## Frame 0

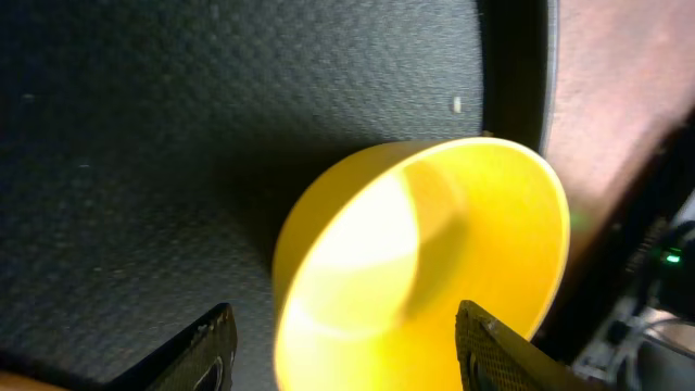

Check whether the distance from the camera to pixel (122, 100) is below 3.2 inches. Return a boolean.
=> false
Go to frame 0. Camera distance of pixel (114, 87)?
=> 4.0 inches
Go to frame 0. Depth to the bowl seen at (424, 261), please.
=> 7.0 inches
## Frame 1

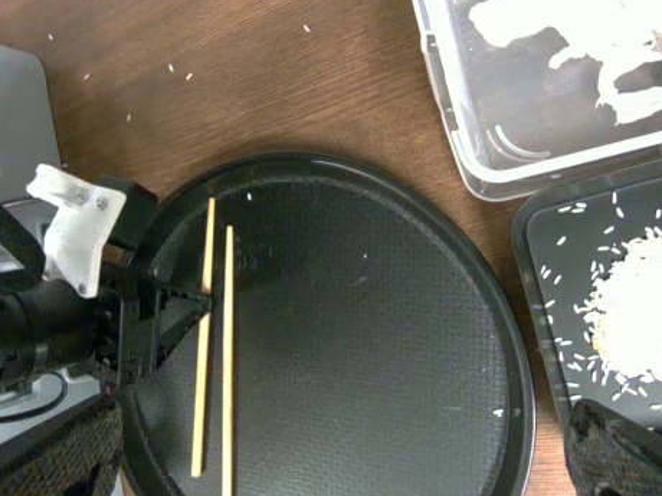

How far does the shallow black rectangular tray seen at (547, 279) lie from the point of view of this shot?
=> 11.9 inches
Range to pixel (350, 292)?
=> 13.8 inches
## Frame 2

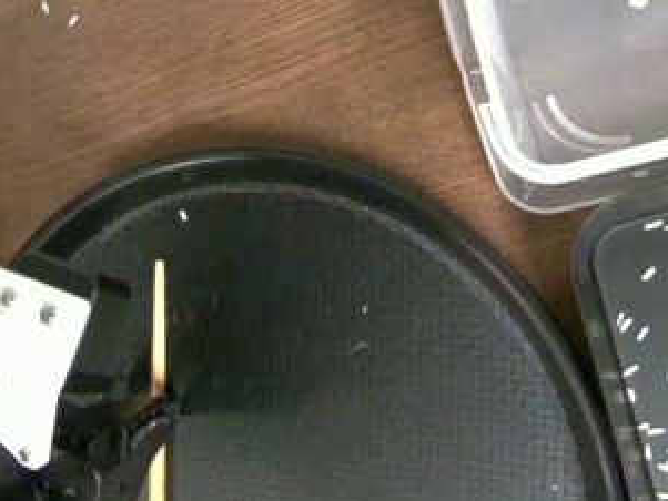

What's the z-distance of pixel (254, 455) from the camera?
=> 14.2 inches
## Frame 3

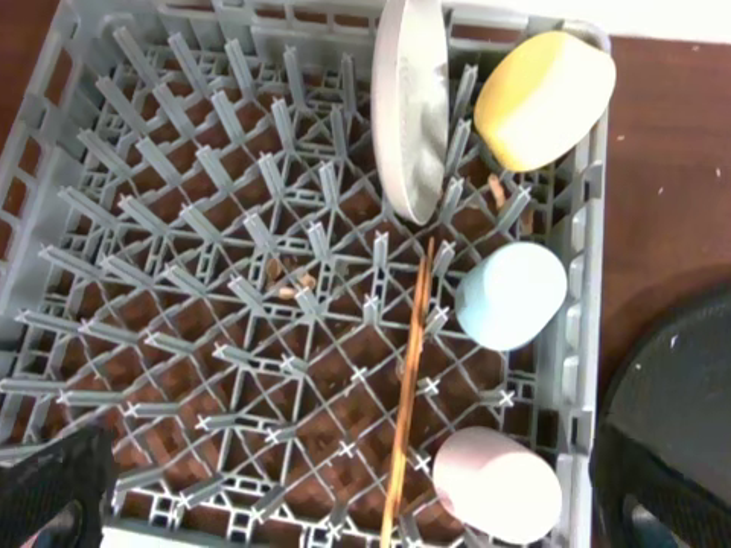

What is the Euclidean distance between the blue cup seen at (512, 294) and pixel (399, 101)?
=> 6.0 inches
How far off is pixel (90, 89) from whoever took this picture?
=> 19.1 inches
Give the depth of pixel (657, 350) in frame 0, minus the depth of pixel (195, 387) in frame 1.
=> -5.2 inches
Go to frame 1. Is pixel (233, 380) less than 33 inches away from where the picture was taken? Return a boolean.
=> true
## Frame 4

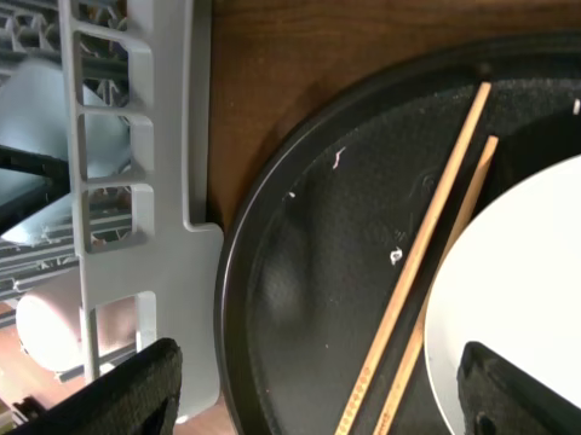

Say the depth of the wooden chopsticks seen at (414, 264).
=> 8.2 inches
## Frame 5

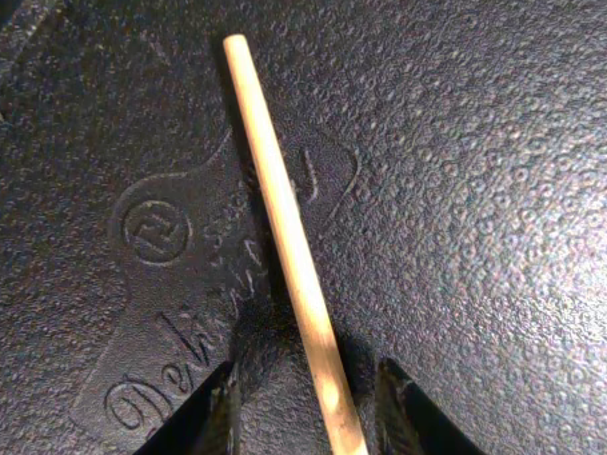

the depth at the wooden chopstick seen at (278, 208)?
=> 3.5 inches
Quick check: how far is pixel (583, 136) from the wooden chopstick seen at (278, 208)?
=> 2.6 inches
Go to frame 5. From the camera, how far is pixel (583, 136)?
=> 3.5 inches
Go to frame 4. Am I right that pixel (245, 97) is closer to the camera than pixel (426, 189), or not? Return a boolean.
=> false
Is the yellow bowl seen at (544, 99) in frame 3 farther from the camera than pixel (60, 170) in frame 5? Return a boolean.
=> true
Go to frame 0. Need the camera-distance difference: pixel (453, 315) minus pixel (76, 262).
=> 2.5 inches
